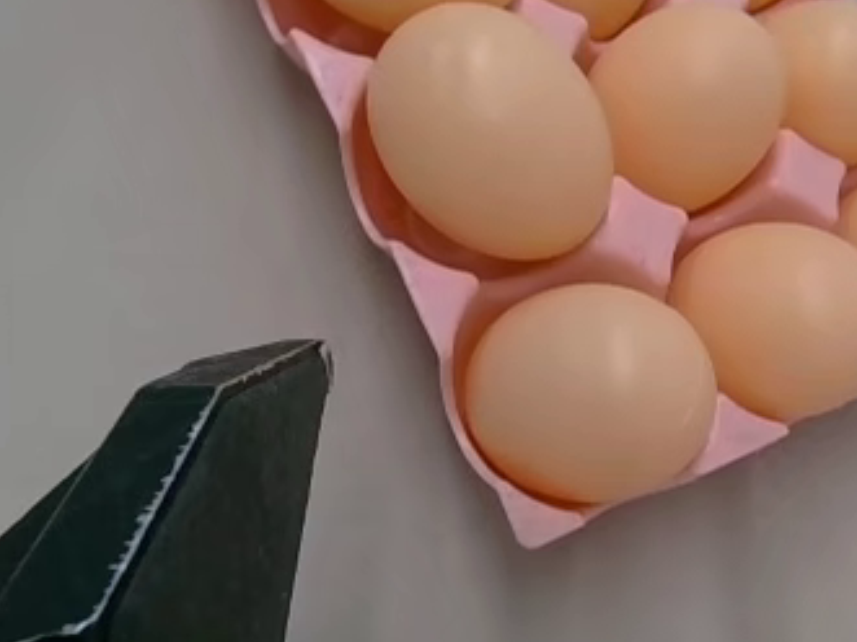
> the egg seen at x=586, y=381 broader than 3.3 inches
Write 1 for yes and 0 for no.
0
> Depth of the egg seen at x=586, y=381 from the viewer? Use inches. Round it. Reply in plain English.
The estimated depth of the egg seen at x=586, y=381 from the camera is 7 inches.
